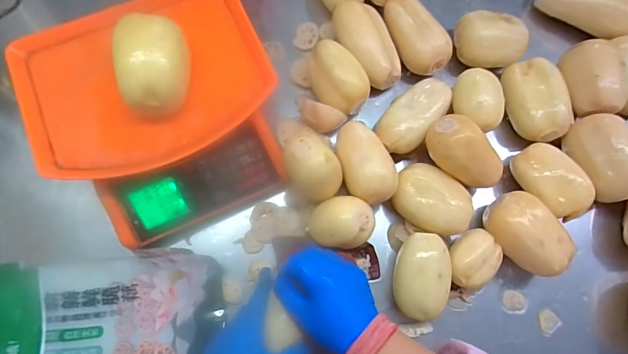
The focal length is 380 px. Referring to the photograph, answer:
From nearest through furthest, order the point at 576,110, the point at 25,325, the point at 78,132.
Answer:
1. the point at 78,132
2. the point at 25,325
3. the point at 576,110

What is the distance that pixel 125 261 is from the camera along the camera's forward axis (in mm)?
506

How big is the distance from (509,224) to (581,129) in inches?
7.09

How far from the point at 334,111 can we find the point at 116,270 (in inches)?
14.38

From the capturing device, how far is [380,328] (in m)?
0.382

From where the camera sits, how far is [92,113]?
1.470ft

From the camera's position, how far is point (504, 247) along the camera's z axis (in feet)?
1.638

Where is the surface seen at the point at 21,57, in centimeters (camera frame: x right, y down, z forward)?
(-35.7, -14.5, 45.5)

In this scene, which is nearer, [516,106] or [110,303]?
[110,303]

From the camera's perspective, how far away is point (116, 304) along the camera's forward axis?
0.497 metres

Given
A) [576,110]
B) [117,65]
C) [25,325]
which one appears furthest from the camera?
[576,110]

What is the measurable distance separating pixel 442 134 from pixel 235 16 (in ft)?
1.007

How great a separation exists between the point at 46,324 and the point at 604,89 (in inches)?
31.35

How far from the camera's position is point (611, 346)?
21.22 inches

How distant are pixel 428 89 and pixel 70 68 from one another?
0.469m

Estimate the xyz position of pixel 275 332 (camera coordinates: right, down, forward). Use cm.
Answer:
(-4.0, 16.2, 39.9)

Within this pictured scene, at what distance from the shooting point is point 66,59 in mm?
462

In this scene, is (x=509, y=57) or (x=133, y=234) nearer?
(x=133, y=234)

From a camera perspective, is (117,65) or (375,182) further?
(375,182)

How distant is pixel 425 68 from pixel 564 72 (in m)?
0.202

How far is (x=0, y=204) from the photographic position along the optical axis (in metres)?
0.530

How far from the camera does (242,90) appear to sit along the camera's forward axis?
460mm

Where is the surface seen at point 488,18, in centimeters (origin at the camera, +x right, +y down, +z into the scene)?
(25.8, -23.3, 55.7)
